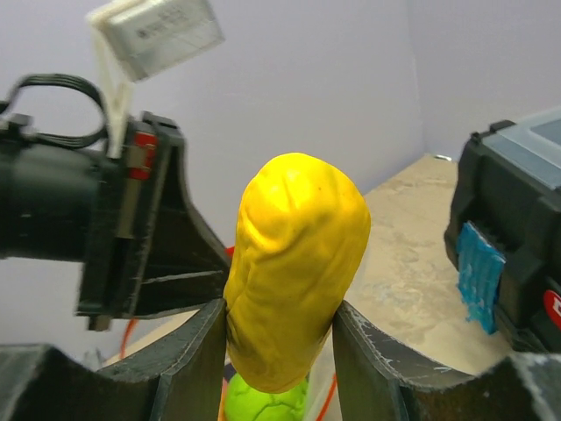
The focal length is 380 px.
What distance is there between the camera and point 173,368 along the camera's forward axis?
0.254 ft

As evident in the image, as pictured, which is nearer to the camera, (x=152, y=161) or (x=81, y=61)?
(x=152, y=161)

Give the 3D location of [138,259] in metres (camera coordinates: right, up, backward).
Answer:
(-0.068, -0.023, -0.183)

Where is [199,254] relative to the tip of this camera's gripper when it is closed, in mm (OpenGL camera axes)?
(-45, 13, -68)

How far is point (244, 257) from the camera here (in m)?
0.11

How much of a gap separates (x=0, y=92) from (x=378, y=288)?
526 mm

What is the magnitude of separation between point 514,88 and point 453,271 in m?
0.34

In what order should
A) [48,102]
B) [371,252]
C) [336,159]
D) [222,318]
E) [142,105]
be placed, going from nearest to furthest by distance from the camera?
1. [222,318]
2. [48,102]
3. [142,105]
4. [371,252]
5. [336,159]

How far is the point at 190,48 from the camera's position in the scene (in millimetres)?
150

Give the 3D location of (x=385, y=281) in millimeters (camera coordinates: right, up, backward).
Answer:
(146, -99, -525)

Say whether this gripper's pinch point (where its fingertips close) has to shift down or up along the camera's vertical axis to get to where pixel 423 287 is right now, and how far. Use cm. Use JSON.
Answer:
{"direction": "down", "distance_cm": 6.3}

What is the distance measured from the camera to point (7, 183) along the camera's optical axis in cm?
15.4

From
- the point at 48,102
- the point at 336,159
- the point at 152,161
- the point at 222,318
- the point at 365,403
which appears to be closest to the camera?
the point at 365,403

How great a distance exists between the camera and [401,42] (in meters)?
0.72

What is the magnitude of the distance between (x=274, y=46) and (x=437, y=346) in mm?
483

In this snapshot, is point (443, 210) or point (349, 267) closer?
point (349, 267)

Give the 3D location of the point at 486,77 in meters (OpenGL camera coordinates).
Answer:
(0.351, 0.225, -0.638)

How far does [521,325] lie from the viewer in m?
0.28

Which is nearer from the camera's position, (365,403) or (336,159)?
(365,403)

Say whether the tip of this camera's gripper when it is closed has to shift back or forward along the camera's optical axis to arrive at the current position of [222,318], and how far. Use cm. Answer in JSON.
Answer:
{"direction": "back", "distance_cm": 2.0}

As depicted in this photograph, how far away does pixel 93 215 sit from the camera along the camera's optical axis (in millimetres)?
162

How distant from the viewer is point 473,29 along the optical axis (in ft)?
2.03

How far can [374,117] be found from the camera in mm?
737

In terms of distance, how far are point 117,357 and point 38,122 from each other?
1.160 ft

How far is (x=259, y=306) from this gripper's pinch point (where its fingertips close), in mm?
34

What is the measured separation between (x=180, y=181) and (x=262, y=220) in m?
0.09

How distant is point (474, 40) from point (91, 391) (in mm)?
742
